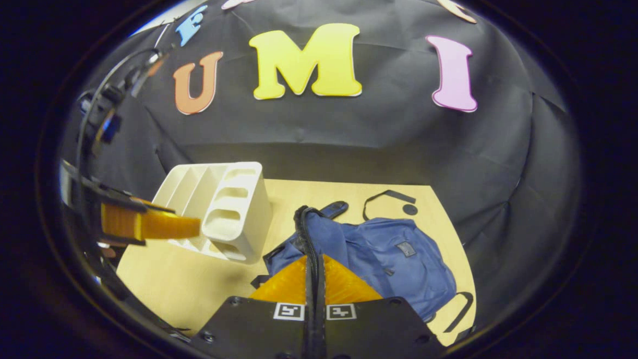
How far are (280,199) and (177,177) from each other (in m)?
0.398

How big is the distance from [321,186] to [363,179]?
0.169 metres

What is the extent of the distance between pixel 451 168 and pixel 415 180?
6.54 inches

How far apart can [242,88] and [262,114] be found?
148 mm

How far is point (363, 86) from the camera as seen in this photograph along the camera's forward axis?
1.541 ft

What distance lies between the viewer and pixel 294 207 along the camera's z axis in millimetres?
603

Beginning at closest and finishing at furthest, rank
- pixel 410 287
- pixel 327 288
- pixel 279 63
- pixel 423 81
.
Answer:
1. pixel 327 288
2. pixel 410 287
3. pixel 423 81
4. pixel 279 63

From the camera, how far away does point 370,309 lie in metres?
0.059

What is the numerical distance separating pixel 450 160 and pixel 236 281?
819 millimetres

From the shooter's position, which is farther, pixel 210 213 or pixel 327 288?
pixel 210 213

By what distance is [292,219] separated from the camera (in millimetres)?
552

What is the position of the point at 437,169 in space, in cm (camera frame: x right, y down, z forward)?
(45.9, -5.3, 58.9)

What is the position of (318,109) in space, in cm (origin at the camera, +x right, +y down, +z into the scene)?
(0.1, -25.8, 54.7)

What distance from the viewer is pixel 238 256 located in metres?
0.406

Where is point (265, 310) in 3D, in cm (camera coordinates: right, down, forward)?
(-2.4, 6.6, 5.7)

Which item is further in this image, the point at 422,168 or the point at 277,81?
the point at 422,168

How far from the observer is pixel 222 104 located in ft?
1.896

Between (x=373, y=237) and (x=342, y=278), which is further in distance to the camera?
(x=373, y=237)

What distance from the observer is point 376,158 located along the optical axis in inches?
24.00

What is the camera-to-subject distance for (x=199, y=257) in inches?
15.82

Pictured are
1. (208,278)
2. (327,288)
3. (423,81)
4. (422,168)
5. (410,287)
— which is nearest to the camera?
(327,288)

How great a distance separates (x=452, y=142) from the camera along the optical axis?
497mm

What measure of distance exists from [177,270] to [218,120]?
64.7 centimetres
